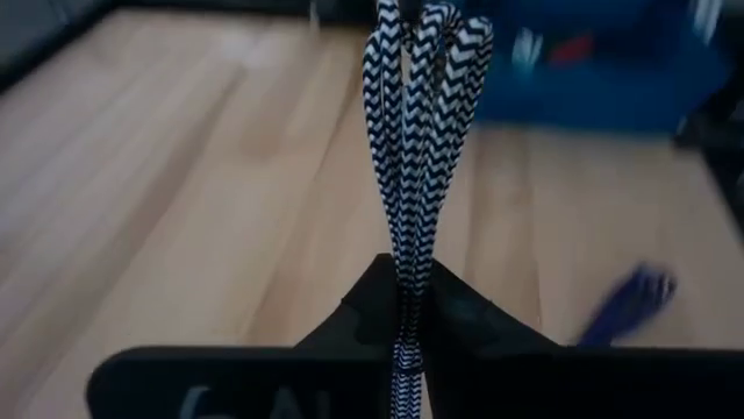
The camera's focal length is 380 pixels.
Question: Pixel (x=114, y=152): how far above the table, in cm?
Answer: Its height is 0.0 cm.

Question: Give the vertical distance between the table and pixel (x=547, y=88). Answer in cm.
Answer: It's 4.3 cm up.

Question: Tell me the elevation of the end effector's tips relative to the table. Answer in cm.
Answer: The drop is 14.1 cm.

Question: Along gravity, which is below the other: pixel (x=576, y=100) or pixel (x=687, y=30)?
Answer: Pixel (x=576, y=100) is lower.

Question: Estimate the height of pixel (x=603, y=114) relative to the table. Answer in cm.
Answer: Its height is 2.0 cm.

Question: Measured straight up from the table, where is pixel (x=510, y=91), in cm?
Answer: Its height is 3.7 cm.

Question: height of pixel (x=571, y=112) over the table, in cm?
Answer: Its height is 2.1 cm.

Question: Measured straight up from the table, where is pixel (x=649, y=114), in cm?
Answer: It's 2.4 cm up.

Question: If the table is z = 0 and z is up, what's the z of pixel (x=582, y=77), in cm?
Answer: It's 5.7 cm up.

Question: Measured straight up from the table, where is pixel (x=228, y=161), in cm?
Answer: It's 0.0 cm up.

